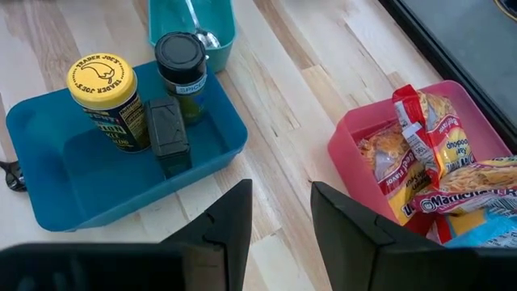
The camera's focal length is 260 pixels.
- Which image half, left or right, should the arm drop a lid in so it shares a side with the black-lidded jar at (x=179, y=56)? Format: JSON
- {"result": "left"}
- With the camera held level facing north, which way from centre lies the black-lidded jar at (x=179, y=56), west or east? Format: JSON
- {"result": "west"}
